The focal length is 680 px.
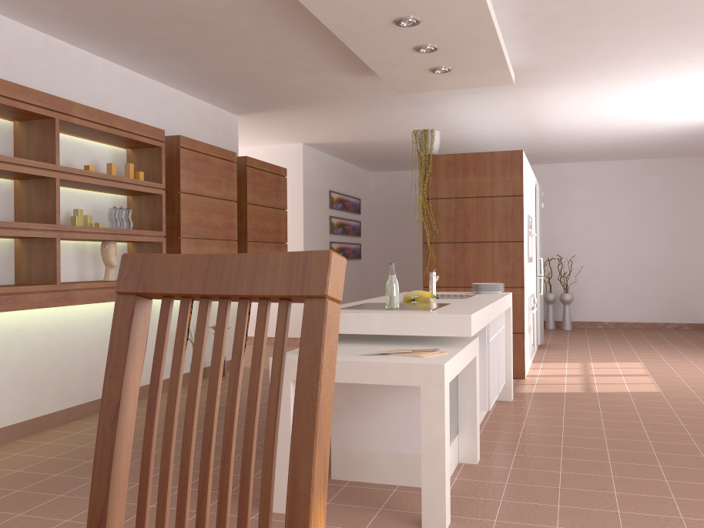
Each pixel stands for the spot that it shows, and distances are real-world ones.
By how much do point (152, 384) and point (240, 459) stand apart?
2903mm

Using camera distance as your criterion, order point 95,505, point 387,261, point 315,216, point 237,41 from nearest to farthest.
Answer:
1. point 95,505
2. point 237,41
3. point 315,216
4. point 387,261

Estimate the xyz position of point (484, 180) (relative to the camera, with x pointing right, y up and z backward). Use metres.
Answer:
(1.18, 0.74, -6.03)

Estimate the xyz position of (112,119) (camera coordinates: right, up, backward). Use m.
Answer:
(-1.53, 0.92, -4.36)

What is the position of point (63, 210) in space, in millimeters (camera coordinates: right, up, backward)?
(-1838, 341, -4367)

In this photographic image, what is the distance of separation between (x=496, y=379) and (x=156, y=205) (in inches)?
104

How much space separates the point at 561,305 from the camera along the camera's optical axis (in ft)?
34.0

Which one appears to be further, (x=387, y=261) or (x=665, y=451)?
(x=387, y=261)

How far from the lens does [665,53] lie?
482cm

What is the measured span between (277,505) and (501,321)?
2.35 meters

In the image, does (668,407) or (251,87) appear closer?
(668,407)

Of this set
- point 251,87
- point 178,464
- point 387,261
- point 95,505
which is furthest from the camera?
point 387,261

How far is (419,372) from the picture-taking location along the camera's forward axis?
2661 millimetres

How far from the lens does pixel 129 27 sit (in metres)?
4.21

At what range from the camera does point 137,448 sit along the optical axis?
3.87 meters

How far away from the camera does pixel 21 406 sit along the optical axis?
412 cm

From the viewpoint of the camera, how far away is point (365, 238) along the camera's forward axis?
10.9 meters

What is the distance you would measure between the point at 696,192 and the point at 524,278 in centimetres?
521

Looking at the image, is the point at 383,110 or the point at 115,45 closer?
the point at 115,45

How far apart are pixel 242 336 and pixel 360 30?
3356 millimetres

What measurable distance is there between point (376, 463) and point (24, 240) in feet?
7.86

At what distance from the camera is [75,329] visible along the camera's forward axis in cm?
457

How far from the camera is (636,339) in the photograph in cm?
870
